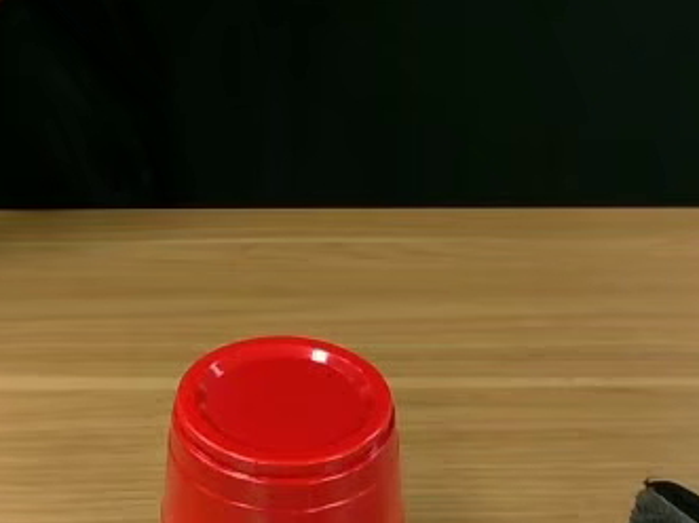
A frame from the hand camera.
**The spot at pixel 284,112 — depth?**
About 804 millimeters from the camera.

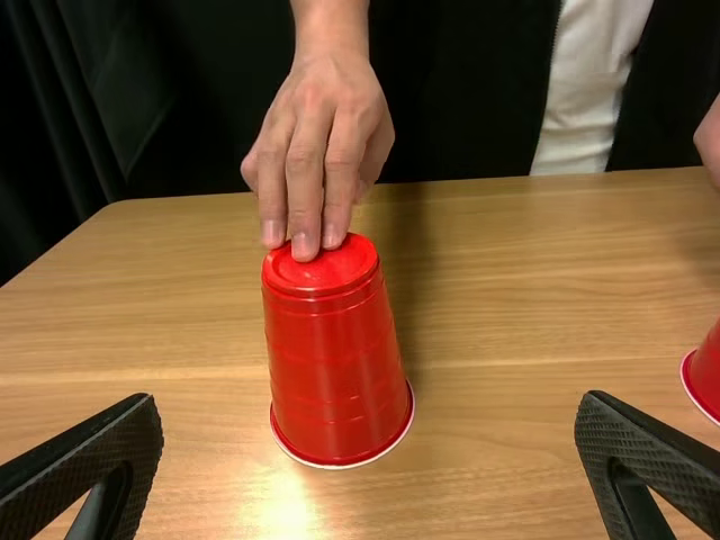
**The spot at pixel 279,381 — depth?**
About 243 millimeters from the camera.

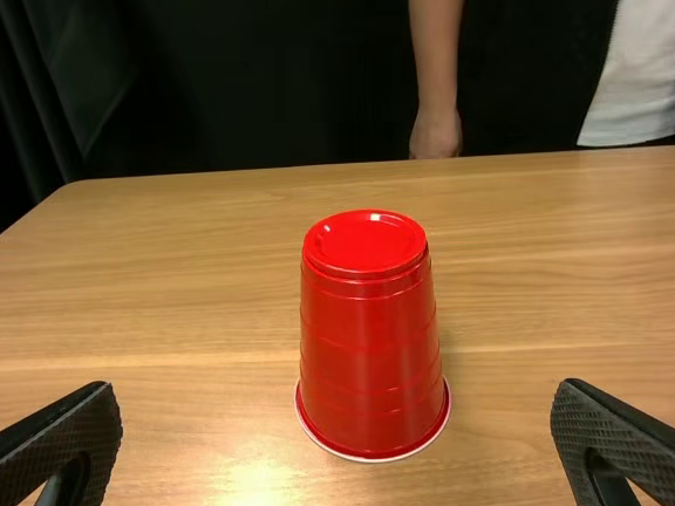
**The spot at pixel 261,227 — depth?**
About 477 millimeters from the camera.

